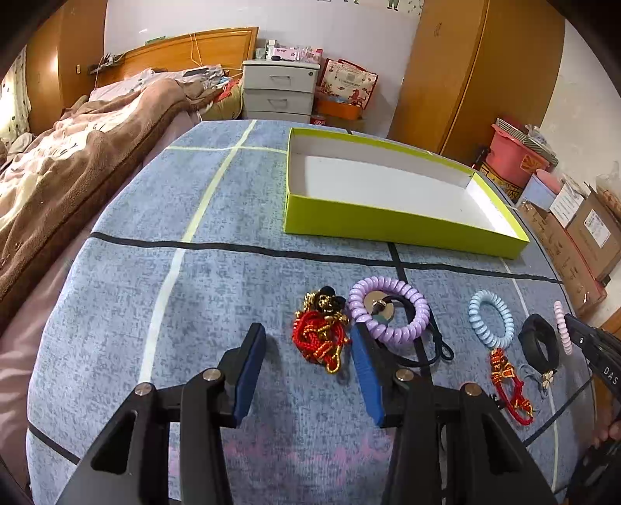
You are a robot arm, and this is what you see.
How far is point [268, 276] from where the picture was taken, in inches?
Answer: About 5.8 inches from the camera.
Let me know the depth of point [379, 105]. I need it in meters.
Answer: It's about 1.403 meters away.
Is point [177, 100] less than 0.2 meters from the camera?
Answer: No
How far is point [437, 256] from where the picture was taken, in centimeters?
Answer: Its depth is about 18.3 centimeters.
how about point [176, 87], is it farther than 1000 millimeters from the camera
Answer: No
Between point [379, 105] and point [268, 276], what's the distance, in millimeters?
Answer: 1817 millimeters
